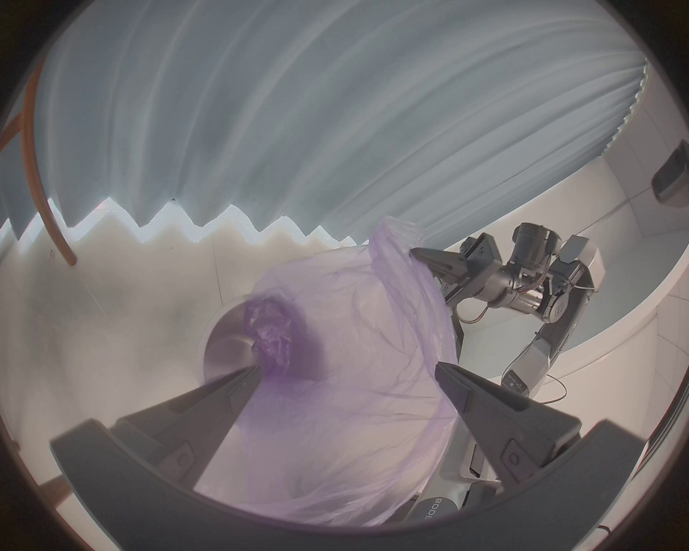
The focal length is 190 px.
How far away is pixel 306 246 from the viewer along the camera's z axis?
80.6 centimetres

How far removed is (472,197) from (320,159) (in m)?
0.99

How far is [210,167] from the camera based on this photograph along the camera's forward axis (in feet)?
0.95

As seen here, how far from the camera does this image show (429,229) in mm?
1233

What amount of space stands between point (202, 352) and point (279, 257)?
51.6 centimetres

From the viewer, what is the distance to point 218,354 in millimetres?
350

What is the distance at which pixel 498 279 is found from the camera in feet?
0.70

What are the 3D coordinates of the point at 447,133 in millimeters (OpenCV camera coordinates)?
(335, -464, 460)

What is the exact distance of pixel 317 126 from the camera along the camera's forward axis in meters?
0.34

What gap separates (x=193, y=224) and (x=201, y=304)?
25.3 centimetres

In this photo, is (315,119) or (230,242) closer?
(315,119)

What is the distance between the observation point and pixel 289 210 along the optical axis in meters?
0.67

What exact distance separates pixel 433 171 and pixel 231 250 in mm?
754

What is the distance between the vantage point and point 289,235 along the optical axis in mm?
752

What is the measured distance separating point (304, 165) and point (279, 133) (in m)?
0.10

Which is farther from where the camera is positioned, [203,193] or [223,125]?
[203,193]

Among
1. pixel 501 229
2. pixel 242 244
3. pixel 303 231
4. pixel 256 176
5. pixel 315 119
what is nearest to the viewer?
pixel 315 119

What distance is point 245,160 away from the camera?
38.8cm

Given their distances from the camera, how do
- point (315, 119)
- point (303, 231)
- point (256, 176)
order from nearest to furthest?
1. point (315, 119)
2. point (256, 176)
3. point (303, 231)

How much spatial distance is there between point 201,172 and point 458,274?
50.4cm

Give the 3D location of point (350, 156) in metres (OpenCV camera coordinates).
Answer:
(0.017, -0.357, 0.496)

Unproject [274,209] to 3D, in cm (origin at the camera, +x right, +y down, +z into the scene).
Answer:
(-20.8, -19.8, 51.3)

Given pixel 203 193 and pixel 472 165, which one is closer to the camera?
pixel 203 193
